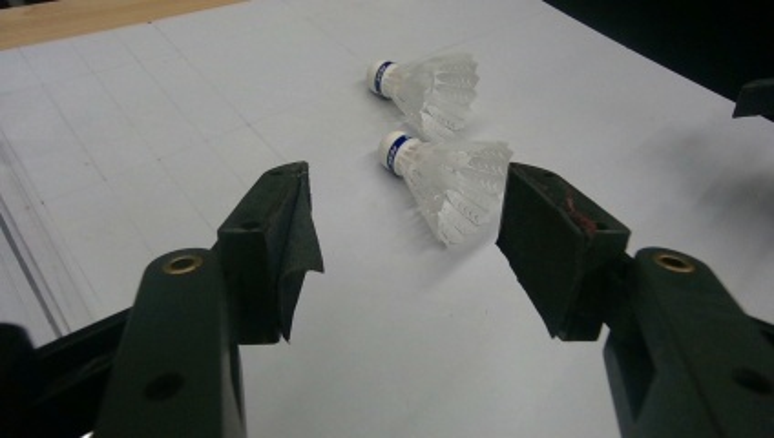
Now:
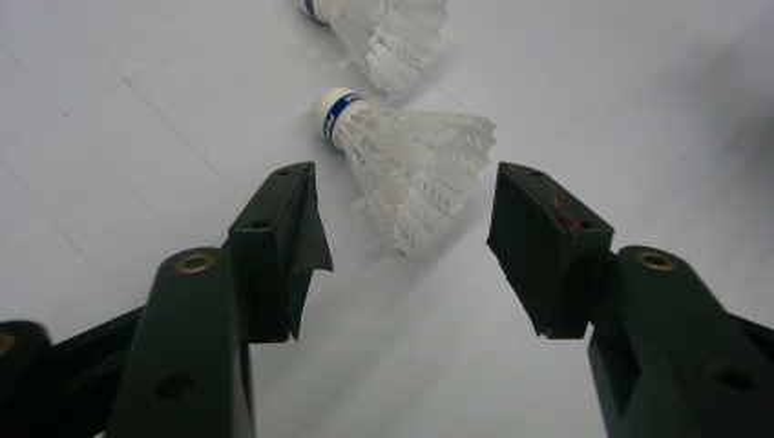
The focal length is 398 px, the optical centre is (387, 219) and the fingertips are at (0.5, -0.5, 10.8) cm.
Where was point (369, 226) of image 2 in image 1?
[418, 227]
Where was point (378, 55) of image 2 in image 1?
[424, 120]
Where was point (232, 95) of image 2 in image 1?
[318, 138]
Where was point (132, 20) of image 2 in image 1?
[254, 89]
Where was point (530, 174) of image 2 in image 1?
[541, 174]
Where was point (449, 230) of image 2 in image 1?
[478, 235]
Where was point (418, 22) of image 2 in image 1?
[454, 99]
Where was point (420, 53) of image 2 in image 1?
[455, 120]
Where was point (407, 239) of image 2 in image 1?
[446, 239]
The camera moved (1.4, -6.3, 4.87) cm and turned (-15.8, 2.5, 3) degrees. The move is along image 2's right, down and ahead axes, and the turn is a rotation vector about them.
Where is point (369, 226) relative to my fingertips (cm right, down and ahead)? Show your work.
Match in image 1: (418, 227)
Lens distortion: small
Without the rotation = (418, 227) rotated by (15.8, -2.5, -3) degrees = (399, 114)
Disparity in y = 114 - 226 = -112 px
Pixels from centre = 114 - 219 = -105 px
Depth = (focal length * move down - pixels from centre * move ahead) / disparity = (398 * (-6.3) - (-105) * 4.87) / (-112) = (-2507.4 - (-511.35)) / (-112) = -1996.05 / (-112) = 17.8 cm
Right of the camera = (x - centre x) * depth / focal length = (369 - 387) * 17.8 / 398 = -0.8 cm
Down from the camera = (y - centre y) * depth / focal length = (226 - 219) * 17.8 / 398 = 0.3 cm
From the fingertips = (right, down, depth) - fingertips = (-0.8, 0.3, 17.8) - (0.5, -0.5, 10.8) = (-1.3, 0.8, 7.0) cm
Between the fingers? no
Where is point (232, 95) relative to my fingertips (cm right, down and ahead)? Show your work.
Match in image 1: (318, 138)
Lens distortion: small
Without the rotation = (318, 138) rotated by (15.8, -2.5, -3) degrees = (284, 17)
Disparity in y = 17 - 95 = -78 px
Pixels from centre = 17 - 219 = -202 px
Depth = (focal length * move down - pixels from centre * move ahead) / disparity = (398 * (-6.3) - (-202) * 4.87) / (-78) = (-2507.4 - (-983.74)) / (-78) = -1523.66 / (-78) = 19.5 cm
Right of the camera = (x - centre x) * depth / focal length = (232 - 387) * 19.5 / 398 = -7.6 cm
Down from the camera = (y - centre y) * depth / focal length = (95 - 219) * 19.5 / 398 = -6.1 cm
From the fingertips = (right, down, depth) - fingertips = (-7.6, -6.1, 19.5) - (0.5, -0.5, 10.8) = (-8.1, -5.6, 8.7) cm
Between the fingers? no
